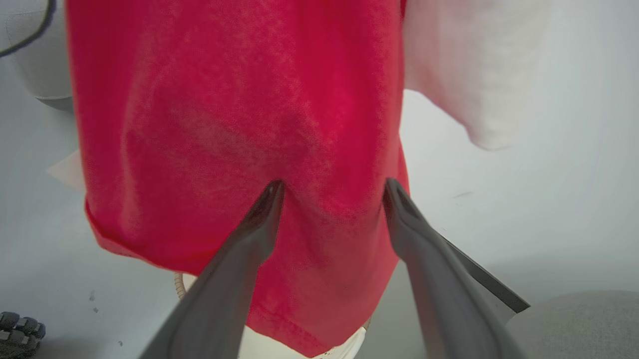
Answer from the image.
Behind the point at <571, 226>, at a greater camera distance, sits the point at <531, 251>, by 2.6 inches.
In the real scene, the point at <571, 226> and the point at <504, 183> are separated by 4.5 inches, point to point.
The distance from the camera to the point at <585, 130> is 13.1 inches.
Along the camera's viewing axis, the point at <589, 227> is 14.4 inches out.
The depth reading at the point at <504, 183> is 17.6 inches.
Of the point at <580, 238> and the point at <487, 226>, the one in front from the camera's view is the point at <580, 238>.
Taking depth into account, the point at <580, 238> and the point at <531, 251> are 3.3 inches apart.
